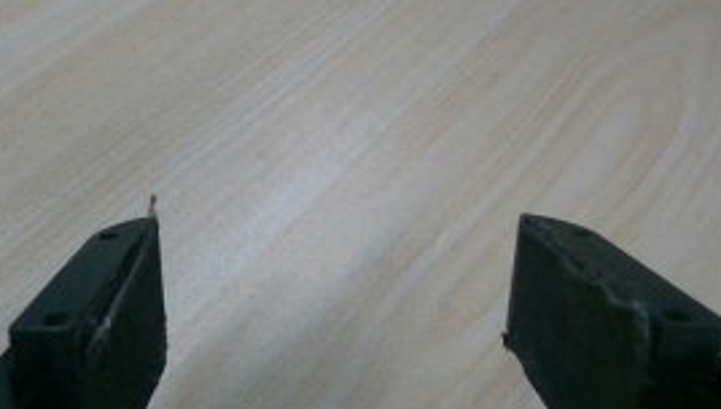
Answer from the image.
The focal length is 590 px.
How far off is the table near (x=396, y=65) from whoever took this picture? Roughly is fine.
0.18 metres
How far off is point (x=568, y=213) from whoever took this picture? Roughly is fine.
0.16 metres
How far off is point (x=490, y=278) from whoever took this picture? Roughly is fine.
0.15 metres
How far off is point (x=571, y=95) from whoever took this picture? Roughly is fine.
0.18 metres
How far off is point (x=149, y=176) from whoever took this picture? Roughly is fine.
0.14 metres
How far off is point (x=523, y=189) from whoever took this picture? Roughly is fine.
0.16 metres
